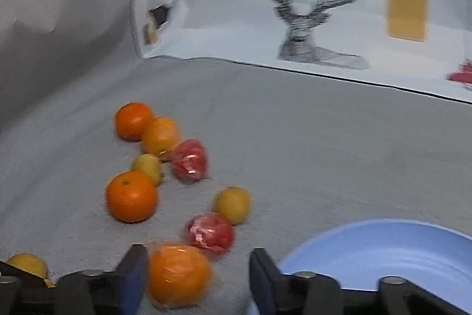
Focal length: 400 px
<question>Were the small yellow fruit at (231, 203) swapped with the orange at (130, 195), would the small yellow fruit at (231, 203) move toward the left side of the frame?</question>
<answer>yes</answer>
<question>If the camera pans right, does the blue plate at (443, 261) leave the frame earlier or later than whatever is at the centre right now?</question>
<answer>later</answer>
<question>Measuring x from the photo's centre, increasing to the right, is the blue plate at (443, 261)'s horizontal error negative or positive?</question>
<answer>positive</answer>
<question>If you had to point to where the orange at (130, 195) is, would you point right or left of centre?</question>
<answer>left</answer>
